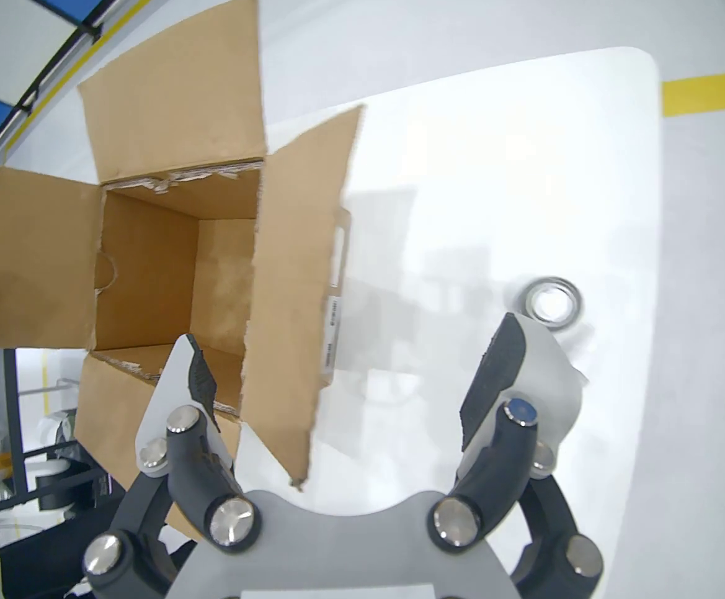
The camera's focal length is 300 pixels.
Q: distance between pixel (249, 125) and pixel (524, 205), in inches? Around 10.9 in, point to point.
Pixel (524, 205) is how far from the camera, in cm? I'd estimate 31.1 cm.
